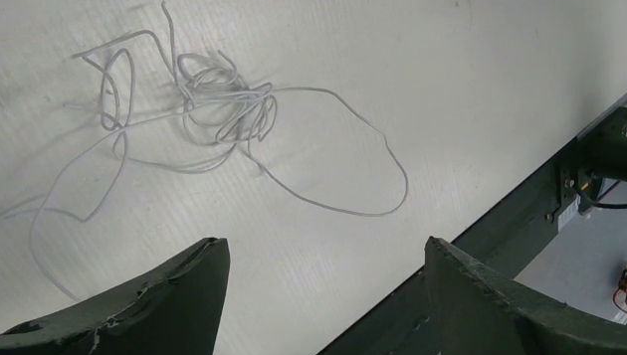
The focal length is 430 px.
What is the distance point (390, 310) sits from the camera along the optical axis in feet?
1.430

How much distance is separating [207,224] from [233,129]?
0.221ft

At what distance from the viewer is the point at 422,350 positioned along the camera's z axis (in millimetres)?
486

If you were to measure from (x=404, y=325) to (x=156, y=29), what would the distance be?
0.367 meters

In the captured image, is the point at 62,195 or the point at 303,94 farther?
the point at 303,94

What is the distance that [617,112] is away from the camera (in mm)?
634

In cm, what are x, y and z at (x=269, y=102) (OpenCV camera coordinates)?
(-3.1, -5.2, 30.7)

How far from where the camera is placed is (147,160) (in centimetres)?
27.0

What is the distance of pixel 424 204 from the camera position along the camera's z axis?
42.8cm

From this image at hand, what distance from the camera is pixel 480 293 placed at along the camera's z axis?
0.093 metres

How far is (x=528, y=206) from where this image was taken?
1.802 feet

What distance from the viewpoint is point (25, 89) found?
228mm

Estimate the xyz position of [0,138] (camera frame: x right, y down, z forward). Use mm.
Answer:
(-160, -20, 226)

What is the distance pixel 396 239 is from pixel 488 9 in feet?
0.790

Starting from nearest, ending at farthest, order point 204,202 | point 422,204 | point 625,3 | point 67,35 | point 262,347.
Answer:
point 67,35, point 204,202, point 262,347, point 422,204, point 625,3

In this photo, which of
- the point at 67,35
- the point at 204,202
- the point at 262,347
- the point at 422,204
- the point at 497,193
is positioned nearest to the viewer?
the point at 67,35

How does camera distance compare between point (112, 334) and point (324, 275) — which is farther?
point (324, 275)

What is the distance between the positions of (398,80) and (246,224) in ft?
0.583

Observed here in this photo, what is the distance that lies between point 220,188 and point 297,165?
0.062 m

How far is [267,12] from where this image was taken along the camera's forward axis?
0.960 feet

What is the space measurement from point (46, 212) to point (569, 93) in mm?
579

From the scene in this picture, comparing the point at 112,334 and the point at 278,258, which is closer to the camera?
the point at 112,334

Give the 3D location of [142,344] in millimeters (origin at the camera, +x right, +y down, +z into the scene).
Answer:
(-33, 32, 83)
